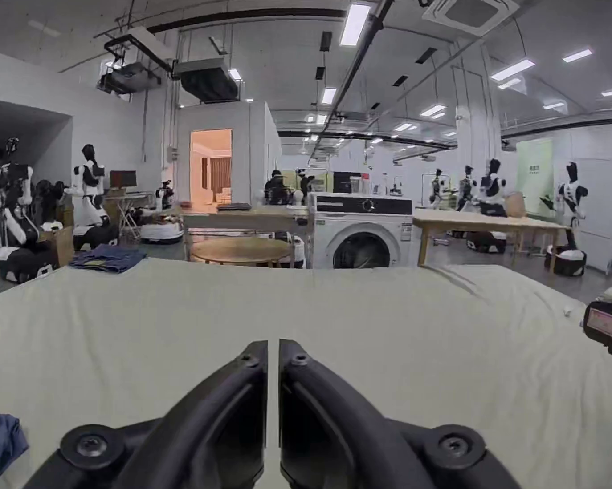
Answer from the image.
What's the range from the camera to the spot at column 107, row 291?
582 mm
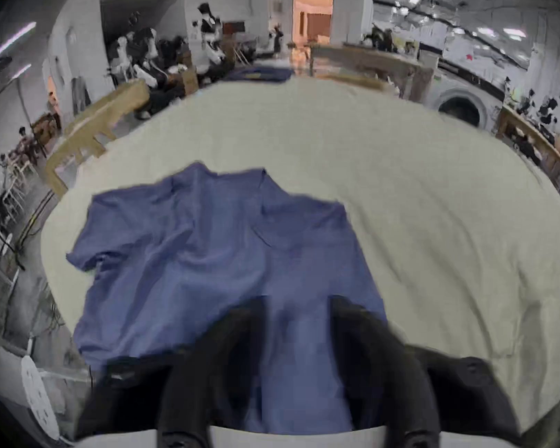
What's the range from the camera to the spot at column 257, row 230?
230 mm
